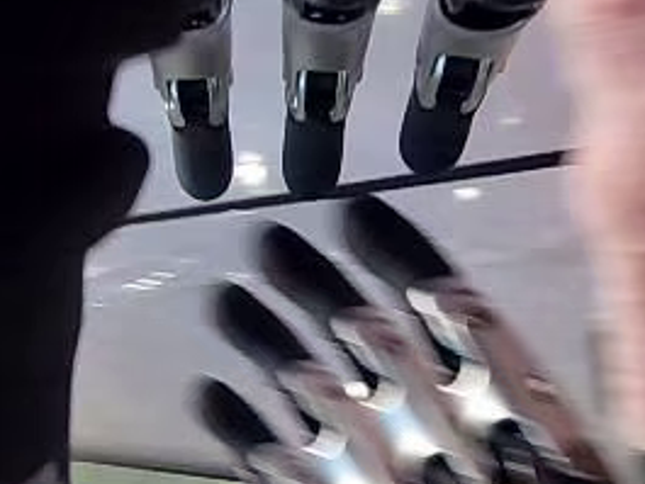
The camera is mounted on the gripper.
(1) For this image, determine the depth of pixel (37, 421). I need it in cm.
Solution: 6
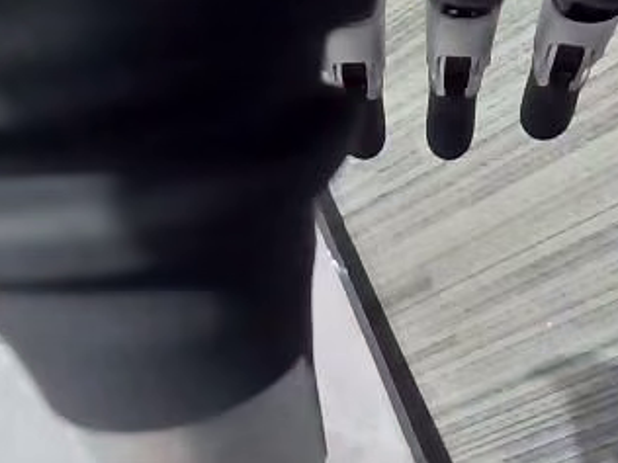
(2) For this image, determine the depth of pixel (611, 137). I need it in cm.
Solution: 62
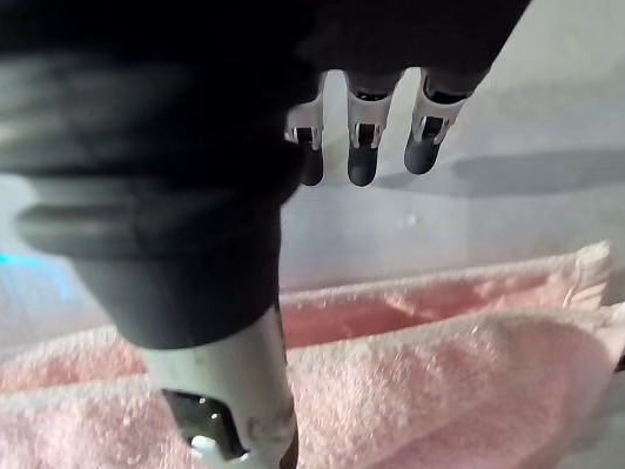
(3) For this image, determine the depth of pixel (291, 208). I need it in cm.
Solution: 22
